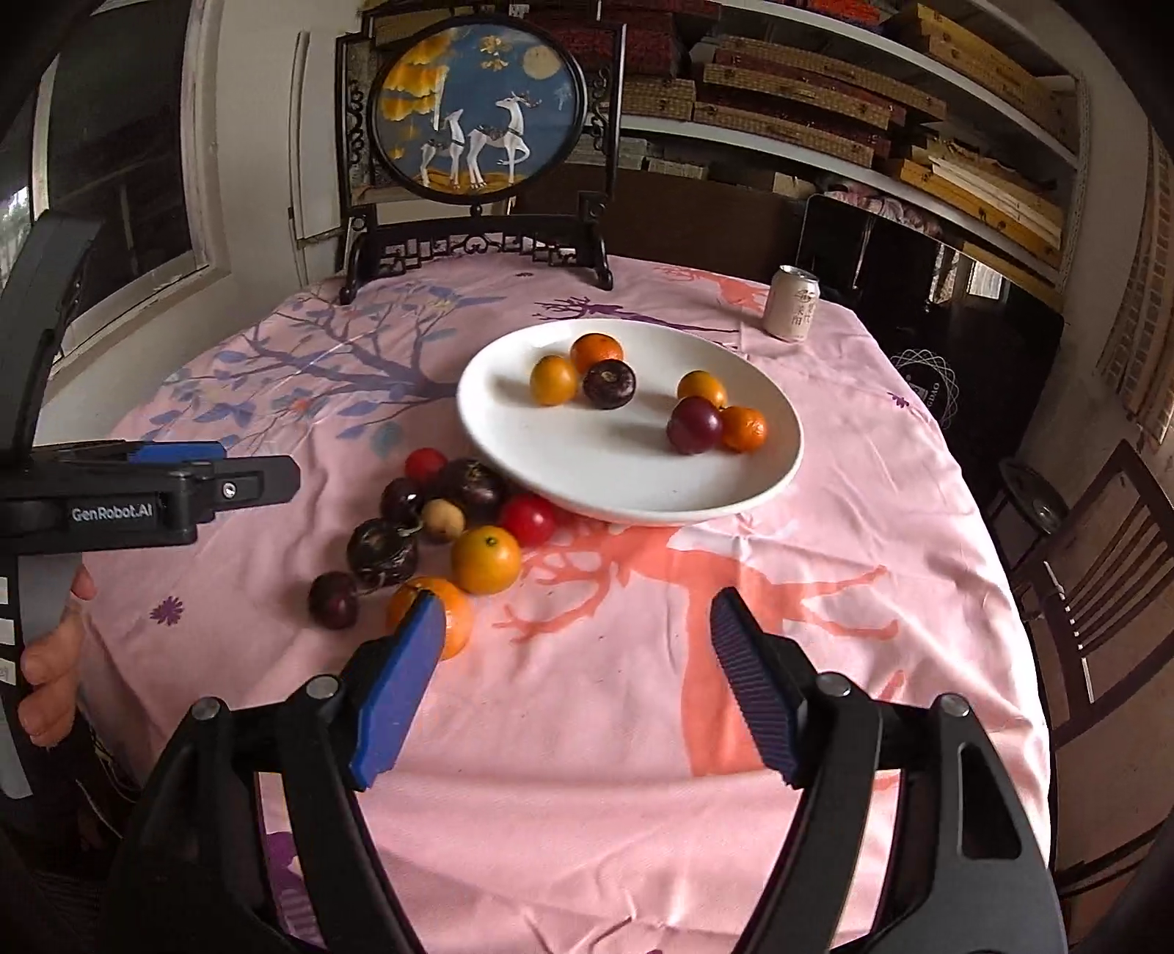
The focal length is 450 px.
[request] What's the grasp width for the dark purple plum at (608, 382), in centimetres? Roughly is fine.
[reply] 4 centimetres wide.
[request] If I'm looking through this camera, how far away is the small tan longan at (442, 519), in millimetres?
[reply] I'd say 242 millimetres.
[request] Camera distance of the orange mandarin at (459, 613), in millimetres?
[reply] I'd estimate 195 millimetres.
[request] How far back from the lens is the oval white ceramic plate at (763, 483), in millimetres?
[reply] Roughly 273 millimetres.
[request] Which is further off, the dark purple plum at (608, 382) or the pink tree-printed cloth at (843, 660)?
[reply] The dark purple plum lies farther out.
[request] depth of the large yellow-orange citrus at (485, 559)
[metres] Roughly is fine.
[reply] Maybe 0.21 metres.
